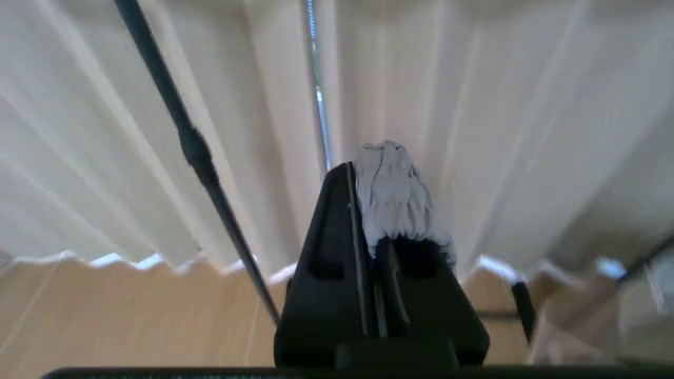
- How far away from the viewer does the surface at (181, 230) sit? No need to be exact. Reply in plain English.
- 1.15 m, roughly.
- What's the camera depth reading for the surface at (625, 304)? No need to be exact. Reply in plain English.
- Close to 0.74 m.
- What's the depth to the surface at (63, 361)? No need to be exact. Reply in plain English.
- Estimated at 1.12 m.
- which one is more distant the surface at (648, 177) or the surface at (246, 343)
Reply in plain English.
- I'd go with the surface at (246, 343).
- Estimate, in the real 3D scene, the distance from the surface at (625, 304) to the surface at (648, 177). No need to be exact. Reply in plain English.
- Around 0.30 m, point to point.
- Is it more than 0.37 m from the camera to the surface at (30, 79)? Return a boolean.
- True
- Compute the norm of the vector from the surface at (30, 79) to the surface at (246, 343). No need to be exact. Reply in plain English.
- Approximately 0.90 m.
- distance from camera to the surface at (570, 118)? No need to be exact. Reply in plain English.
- Approximately 0.73 m.
